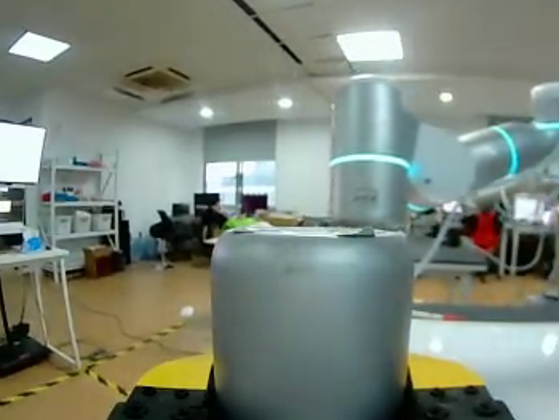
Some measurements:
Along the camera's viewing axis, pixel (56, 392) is 136 centimetres out.
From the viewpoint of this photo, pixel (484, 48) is 268 centimetres away.
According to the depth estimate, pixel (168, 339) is 231 centimetres from the camera.
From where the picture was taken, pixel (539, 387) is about 33 centimetres away.
